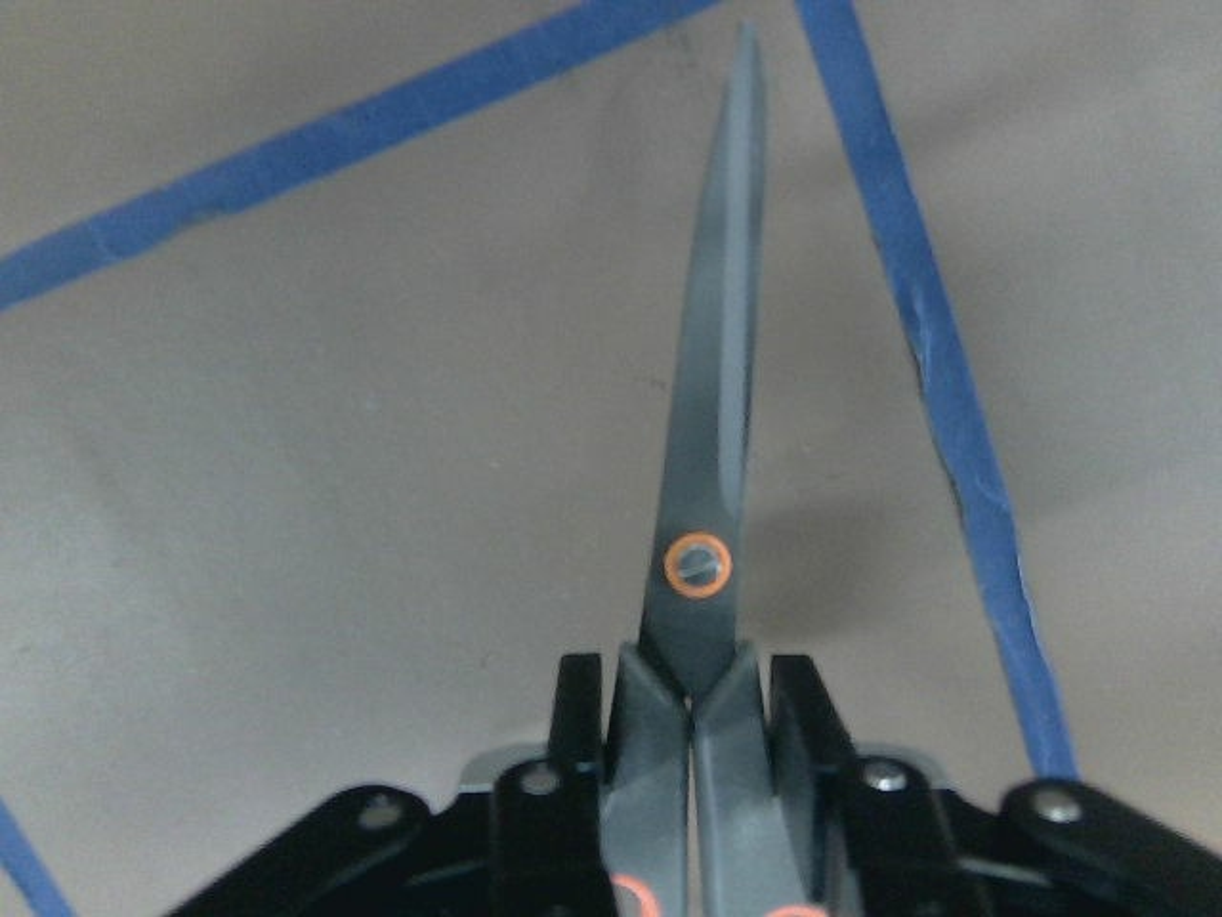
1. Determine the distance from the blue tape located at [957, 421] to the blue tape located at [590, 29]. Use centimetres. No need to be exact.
11 centimeters
